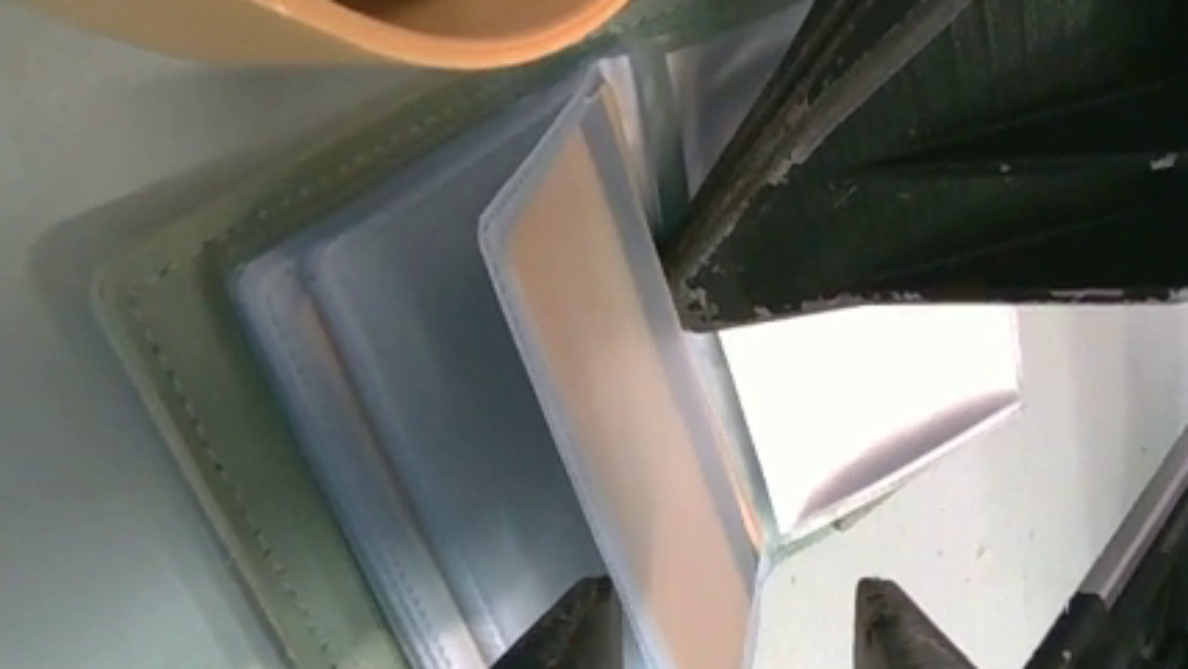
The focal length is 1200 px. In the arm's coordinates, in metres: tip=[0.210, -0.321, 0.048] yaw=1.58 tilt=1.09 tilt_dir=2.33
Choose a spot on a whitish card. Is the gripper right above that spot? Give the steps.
Whitish card: at (634, 387)
Where the gripper would land: (555, 558)
Gap right in the image ≈ 0.012 m
Gap up in the image ≈ 0.022 m
Image right, in the arm's axes = (cos(yaw), sin(yaw)) = (cos(1.58), sin(1.58)) = (-0.009, 1.000)
Image up, in the arm's axes = (-sin(yaw), cos(yaw)) = (-1.000, -0.009)
Move = gap right * image right + gap up * image up = 0.012 * (-0.009, 1.000) + 0.022 * (-1.000, -0.009) = (-0.022, 0.012) m
Goal = tip + move = (0.210, -0.321) + (-0.022, 0.012) = (0.188, -0.309) m
Distance to move = sqrt((-0.022)^2 + 0.012^2) = 0.025 m
Lined up (within 0.02 m)? 0.025 >= 0.02, so no
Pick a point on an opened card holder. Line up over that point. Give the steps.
Opened card holder: at (159, 348)
Where the gripper would land: (555, 558)
Gap right in the image ≈ -0.050 m
Gap up in the image ≈ 0.034 m
Image right, in the arm's axes = (cos(yaw), sin(yaw)) = (cos(1.58), sin(1.58)) = (-0.009, 1.000)
Image up, in the arm's axes = (-sin(yaw), cos(yaw)) = (-1.000, -0.009)
Move = gap right * image right + gap up * image up = -0.050 * (-0.009, 1.000) + 0.034 * (-1.000, -0.009) = (-0.034, -0.050) m
Goal = tip + move = (0.210, -0.321) + (-0.034, -0.050) = (0.176, -0.371) m
Distance to move = sqrt((-0.034)^2 + (-0.050)^2) = 0.060 m
Already lined up (within 0.02 m)? 0.060 >= 0.02, so no
